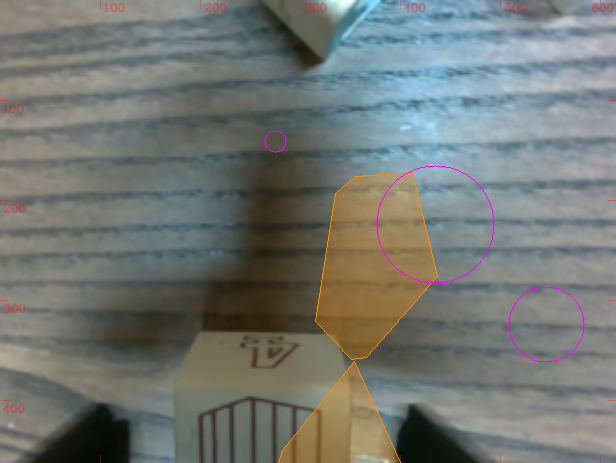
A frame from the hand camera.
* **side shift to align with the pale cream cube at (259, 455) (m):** right 0.003
